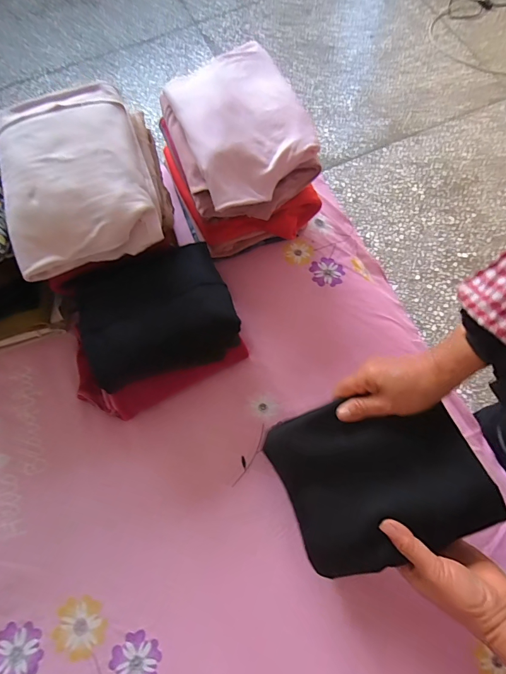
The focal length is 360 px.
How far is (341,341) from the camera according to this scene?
58.1 centimetres

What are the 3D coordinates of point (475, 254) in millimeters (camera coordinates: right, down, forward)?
(735, -273, 1219)

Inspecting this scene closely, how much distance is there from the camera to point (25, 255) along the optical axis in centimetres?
44.4

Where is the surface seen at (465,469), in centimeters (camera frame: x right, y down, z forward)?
(21.4, 13.3, 37.2)

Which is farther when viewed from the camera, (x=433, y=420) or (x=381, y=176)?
(x=381, y=176)

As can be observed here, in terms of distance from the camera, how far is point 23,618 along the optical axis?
1.551ft

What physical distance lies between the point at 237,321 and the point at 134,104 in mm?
1399

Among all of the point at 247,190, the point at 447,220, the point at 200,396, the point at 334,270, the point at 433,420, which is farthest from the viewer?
the point at 447,220

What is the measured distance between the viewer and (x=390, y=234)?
1.26 metres

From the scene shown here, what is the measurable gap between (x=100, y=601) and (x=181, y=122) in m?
0.66

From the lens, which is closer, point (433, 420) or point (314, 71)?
point (433, 420)

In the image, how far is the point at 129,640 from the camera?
46.2 centimetres

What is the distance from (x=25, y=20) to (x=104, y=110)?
5.435 ft

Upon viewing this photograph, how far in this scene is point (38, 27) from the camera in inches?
59.61

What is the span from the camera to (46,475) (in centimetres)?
52.4

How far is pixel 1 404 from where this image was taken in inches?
21.85

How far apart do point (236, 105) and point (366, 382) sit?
40.2cm

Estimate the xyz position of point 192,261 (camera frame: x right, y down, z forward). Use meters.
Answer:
(-0.087, -0.107, 0.517)

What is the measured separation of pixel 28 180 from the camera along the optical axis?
1.460ft

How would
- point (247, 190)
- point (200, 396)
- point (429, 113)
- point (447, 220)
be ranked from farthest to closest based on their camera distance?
point (429, 113) > point (447, 220) > point (200, 396) > point (247, 190)

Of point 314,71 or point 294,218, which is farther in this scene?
point 314,71

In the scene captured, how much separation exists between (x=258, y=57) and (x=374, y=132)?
104.5cm

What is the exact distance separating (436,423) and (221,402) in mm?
296
